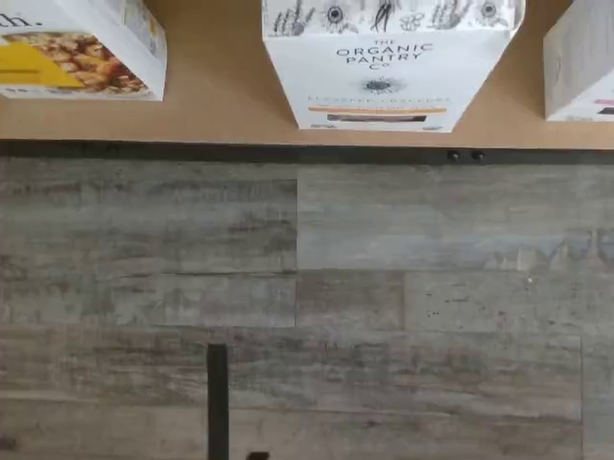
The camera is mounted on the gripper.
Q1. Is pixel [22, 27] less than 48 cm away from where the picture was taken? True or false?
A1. true

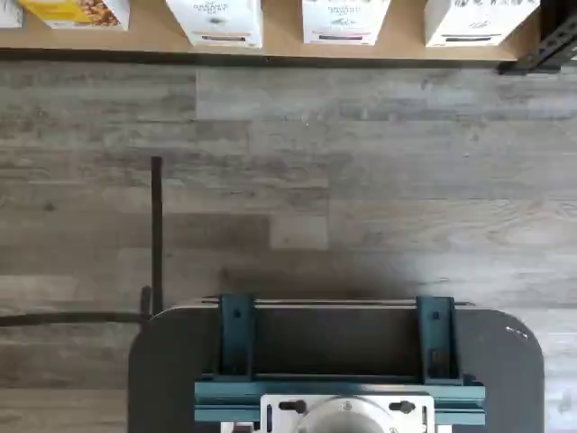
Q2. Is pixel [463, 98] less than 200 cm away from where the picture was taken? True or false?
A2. true

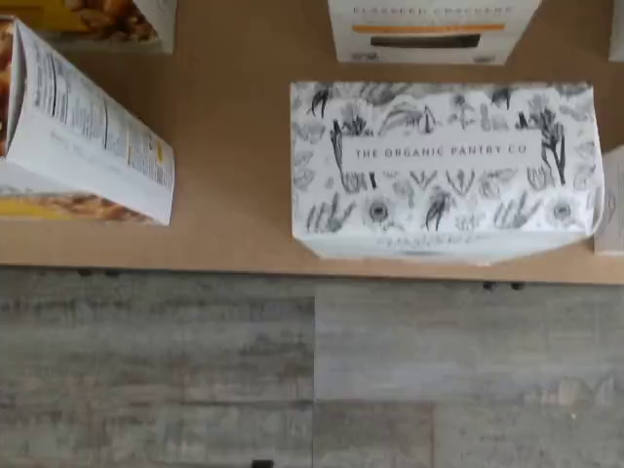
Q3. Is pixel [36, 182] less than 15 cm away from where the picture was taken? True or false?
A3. false

